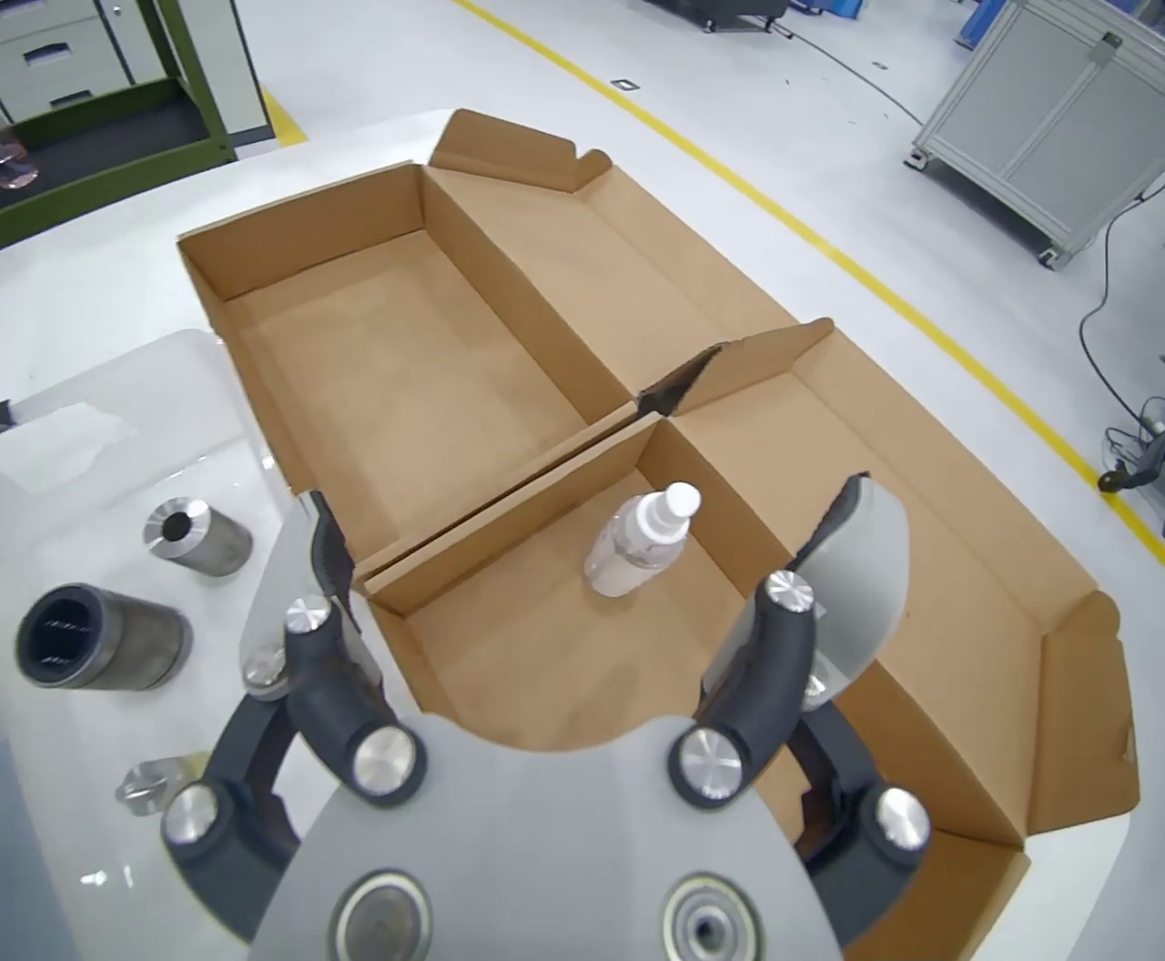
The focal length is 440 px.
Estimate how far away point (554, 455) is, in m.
0.273
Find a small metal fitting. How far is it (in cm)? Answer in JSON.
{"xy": [151, 782], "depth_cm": 19.4}
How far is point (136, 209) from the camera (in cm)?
42.9
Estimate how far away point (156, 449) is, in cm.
29.0
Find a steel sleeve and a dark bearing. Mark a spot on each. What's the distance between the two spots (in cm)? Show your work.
Steel sleeve: at (197, 535), depth ≈ 24.6 cm
Dark bearing: at (101, 635), depth ≈ 20.1 cm
Offset in the image plane ≈ 4.7 cm
Depth offset = 24.6 - 20.1 = 4.5 cm
Total distance = √(offset in the image plane² + depth offset²) = √(4.7² + 4.5²) = 6.5 cm
